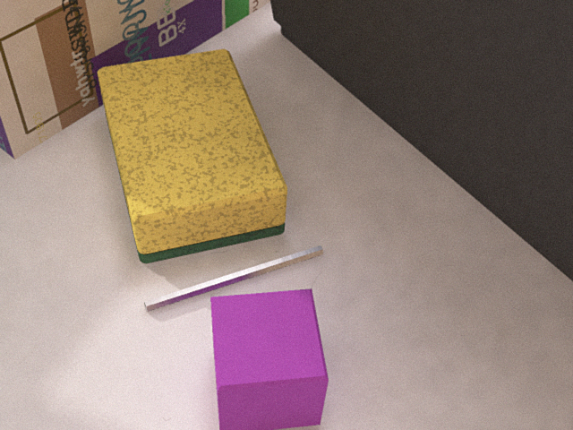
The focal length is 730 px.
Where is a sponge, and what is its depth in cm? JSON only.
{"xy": [191, 155], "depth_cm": 32.0}
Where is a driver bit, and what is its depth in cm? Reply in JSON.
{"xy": [232, 279], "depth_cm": 31.1}
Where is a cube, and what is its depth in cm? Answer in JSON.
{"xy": [268, 360], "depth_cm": 24.9}
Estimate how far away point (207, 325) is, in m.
0.30
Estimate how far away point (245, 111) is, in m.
0.34
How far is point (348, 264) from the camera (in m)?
0.32
